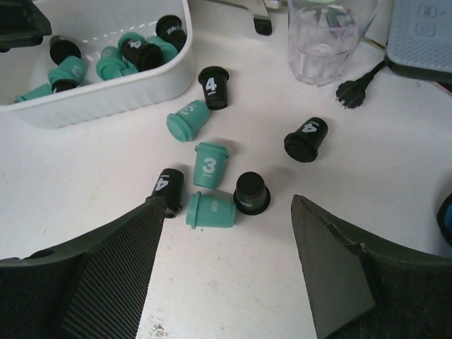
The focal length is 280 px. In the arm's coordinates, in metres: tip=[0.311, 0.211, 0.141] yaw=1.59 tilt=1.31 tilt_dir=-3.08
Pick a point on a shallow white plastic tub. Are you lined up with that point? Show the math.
Shallow white plastic tub: at (94, 24)
Going straight down, the gripper lands at: (241, 246)
Offset right in the image ≈ -0.191 m
Offset up in the image ≈ 0.293 m
Image right, in the arm's axes = (cos(yaw), sin(yaw)) = (cos(1.59), sin(1.59)) = (-0.019, 1.000)
Image up, in the arm's axes = (-sin(yaw), cos(yaw)) = (-1.000, -0.019)
Move = offset right × image right + offset up × image up = -0.191 × (-0.019, 1.000) + 0.293 × (-1.000, -0.019) = (-0.289, -0.197) m
Target = tip + move = (0.311, 0.211) + (-0.289, -0.197) = (0.022, 0.014) m
Length of the move = √((-0.289)² + (-0.197)²) = 0.350 m
Lined up (within 0.02 m)? 0.350 ≥ 0.02, so no
